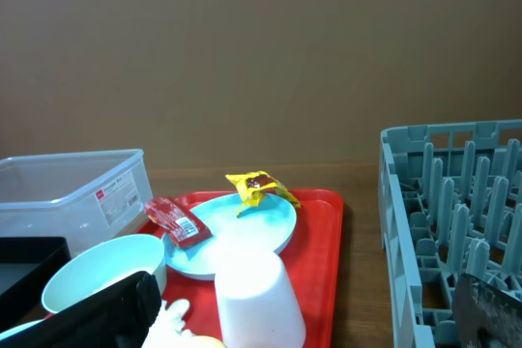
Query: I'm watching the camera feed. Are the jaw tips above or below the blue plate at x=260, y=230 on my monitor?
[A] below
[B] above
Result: A
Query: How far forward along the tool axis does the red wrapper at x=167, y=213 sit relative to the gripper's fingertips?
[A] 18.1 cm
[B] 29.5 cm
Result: B
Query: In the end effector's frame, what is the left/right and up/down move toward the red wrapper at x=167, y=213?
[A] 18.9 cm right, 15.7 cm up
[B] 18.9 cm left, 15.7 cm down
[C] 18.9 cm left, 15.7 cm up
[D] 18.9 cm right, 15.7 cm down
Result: B
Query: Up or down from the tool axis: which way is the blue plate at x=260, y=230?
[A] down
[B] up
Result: A
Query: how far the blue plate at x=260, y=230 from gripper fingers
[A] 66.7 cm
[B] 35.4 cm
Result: B
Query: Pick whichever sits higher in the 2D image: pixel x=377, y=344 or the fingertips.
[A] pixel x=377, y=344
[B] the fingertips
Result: B
